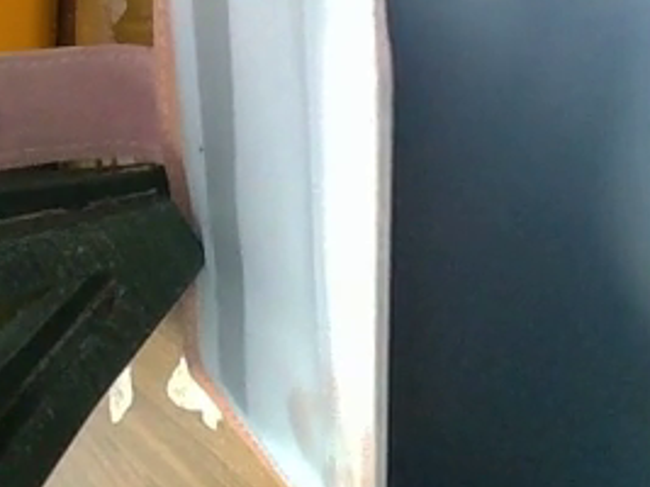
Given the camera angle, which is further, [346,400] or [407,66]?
[346,400]

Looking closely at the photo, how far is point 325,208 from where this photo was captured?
12.5 centimetres

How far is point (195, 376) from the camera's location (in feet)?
0.594

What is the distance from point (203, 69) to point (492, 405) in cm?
7.5

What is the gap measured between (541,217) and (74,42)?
0.566ft

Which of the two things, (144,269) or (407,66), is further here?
(144,269)

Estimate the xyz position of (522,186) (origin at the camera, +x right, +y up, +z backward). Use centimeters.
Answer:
(1.9, 0.5, -9.0)

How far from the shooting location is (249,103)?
13.7cm

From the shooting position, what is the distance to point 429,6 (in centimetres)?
9.7

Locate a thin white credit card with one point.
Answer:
(376,266)

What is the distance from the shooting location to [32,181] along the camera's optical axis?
167mm

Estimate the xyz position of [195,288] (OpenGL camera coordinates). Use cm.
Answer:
(-2.3, -0.8, -17.2)

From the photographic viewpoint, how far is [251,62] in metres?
0.134

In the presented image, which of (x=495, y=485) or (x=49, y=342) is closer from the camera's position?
(x=495, y=485)

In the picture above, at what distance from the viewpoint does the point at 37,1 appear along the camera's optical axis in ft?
0.736

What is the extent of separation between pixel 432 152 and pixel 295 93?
1.17 inches

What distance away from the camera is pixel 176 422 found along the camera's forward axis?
0.219 meters

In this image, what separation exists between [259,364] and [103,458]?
16.3cm
